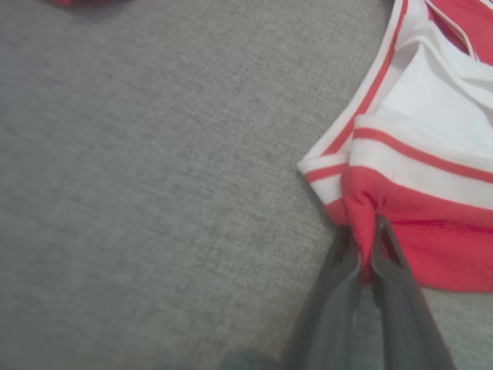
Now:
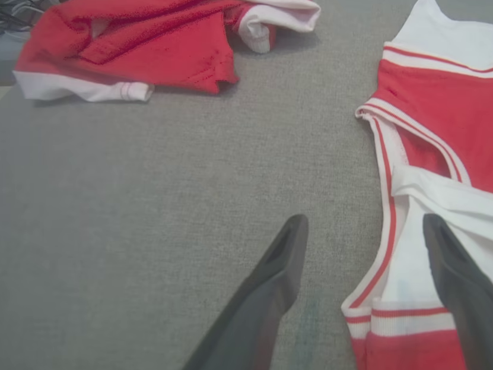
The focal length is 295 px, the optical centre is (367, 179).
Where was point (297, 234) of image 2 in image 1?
moved
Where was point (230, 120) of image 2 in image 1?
[65, 69]
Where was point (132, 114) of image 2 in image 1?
out of view
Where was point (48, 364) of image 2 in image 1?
out of view
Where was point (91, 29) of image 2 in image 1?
out of view
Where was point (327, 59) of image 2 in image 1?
[323, 21]
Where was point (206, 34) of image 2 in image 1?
out of view
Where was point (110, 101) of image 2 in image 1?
out of view
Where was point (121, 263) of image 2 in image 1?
out of view
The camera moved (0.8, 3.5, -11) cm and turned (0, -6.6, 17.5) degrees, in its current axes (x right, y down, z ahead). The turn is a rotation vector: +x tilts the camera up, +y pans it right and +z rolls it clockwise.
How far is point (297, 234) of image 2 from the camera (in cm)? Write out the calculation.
Match in image 1: it moved, so can't triangulate
Estimated depth ~ 9.4 cm
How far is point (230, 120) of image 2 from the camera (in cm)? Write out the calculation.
Match in image 1: (65, 69)
Lens distortion: too large to triangulate
Estimated depth ~ 20.7 cm
